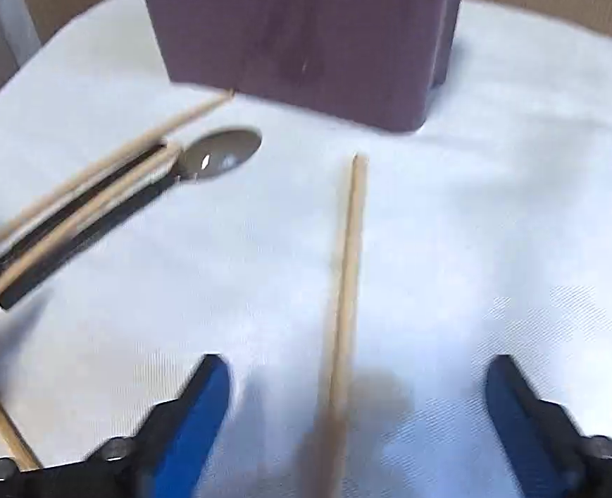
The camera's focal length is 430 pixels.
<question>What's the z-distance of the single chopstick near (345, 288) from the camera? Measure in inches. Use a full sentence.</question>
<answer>The image puts the single chopstick near (345, 288) at a depth of 6.6 inches.</answer>
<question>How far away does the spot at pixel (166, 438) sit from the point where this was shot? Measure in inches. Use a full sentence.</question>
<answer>Seen from the camera, the spot at pixel (166, 438) lies at a depth of 3.2 inches.</answer>
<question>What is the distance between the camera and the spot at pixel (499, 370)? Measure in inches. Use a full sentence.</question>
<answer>The estimated depth of the spot at pixel (499, 370) from the camera is 3.9 inches.</answer>
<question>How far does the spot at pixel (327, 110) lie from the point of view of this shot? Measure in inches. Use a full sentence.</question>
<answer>The camera depth at the spot at pixel (327, 110) is 9.0 inches.</answer>
